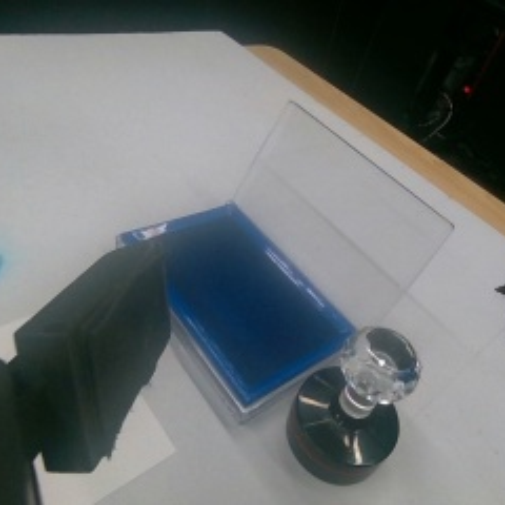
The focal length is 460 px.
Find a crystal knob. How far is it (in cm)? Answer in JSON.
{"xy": [381, 362], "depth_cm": 18.5}
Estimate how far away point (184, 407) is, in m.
0.225
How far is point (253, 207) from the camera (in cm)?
32.0
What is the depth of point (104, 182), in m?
0.331
